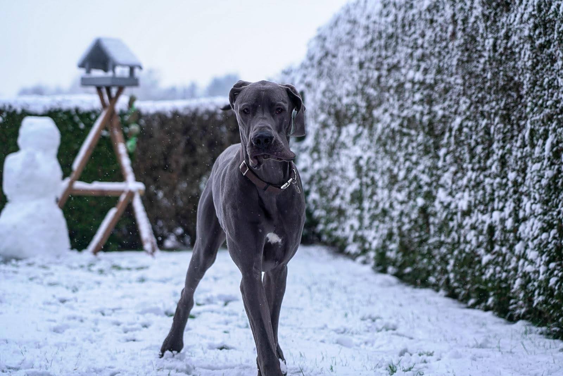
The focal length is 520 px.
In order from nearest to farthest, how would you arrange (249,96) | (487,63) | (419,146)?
(249,96) → (487,63) → (419,146)

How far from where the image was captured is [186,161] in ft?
30.7

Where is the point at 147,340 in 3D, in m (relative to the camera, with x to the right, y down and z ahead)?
(-1.05, 1.19, 4.11)

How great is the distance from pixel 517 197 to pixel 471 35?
1.70 metres

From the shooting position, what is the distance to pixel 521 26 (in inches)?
171

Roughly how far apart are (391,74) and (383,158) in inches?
43.3

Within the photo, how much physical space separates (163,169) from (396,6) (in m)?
4.97

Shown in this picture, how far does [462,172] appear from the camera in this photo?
525cm

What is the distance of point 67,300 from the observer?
17.7ft

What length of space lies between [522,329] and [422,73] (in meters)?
3.04

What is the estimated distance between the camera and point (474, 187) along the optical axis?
5.04 metres

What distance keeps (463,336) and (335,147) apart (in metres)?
4.71

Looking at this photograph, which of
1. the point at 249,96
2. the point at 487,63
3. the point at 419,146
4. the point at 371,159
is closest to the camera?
the point at 249,96

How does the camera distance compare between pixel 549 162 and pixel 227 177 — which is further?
pixel 549 162

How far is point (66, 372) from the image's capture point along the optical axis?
328 cm

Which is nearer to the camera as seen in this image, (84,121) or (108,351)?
(108,351)

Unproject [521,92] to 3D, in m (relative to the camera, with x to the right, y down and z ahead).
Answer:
(2.01, -0.80, 4.38)

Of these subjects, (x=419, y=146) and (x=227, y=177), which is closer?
(x=227, y=177)

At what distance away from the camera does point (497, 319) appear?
471cm

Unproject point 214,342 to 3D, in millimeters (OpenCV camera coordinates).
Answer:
(-512, 1186, 4020)

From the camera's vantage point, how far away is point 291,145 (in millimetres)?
10094

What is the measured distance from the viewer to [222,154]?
399 cm

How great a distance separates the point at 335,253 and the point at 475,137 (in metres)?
4.35
